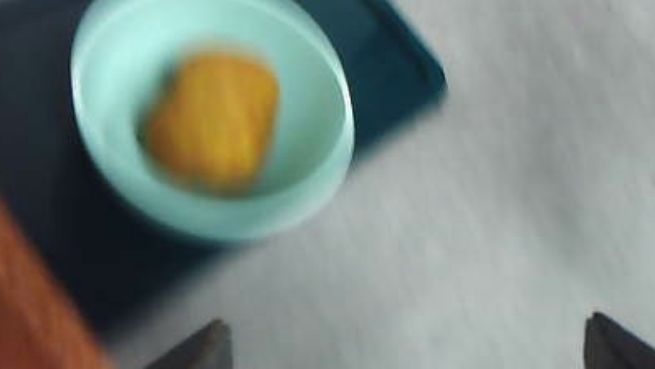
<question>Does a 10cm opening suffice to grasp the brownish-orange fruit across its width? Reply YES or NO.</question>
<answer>YES</answer>
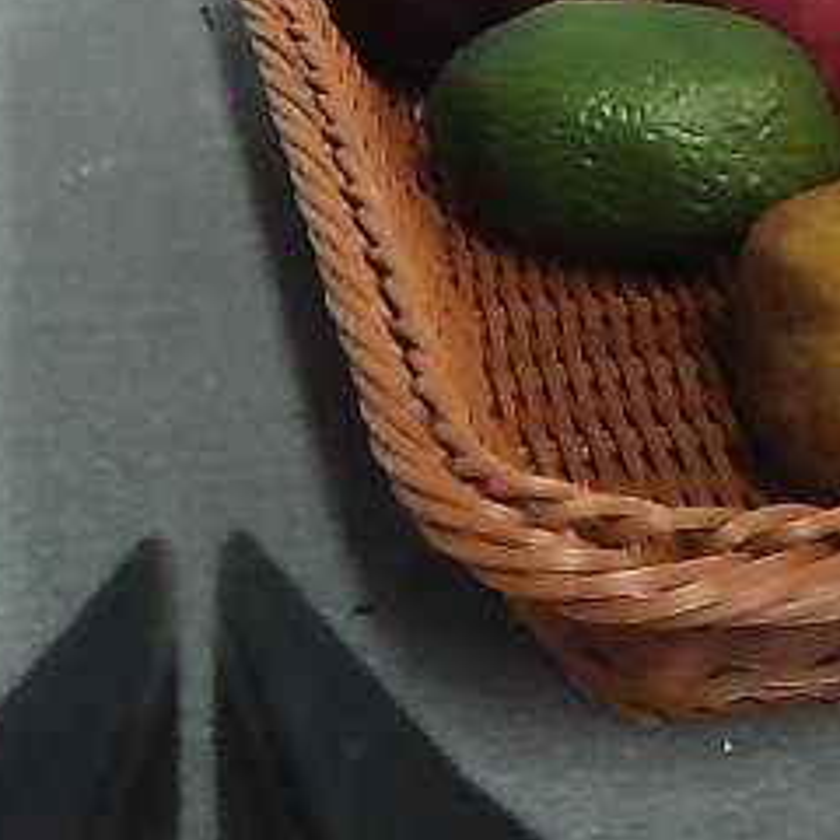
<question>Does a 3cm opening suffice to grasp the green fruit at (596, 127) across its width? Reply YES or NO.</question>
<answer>NO</answer>
